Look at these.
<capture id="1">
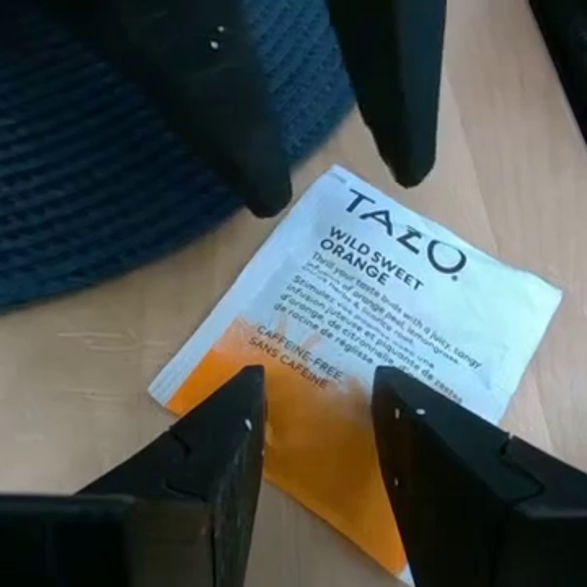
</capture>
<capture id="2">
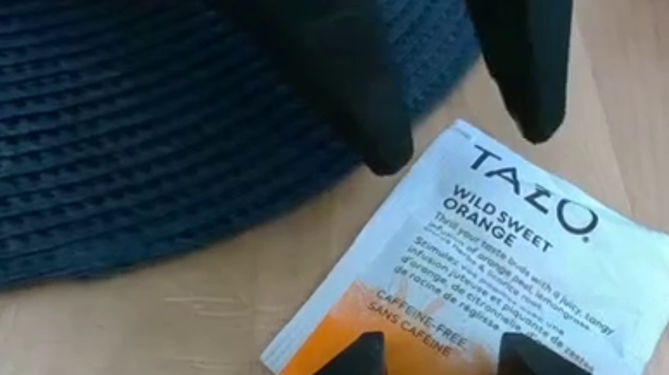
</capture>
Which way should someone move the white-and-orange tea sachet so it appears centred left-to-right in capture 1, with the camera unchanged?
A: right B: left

B

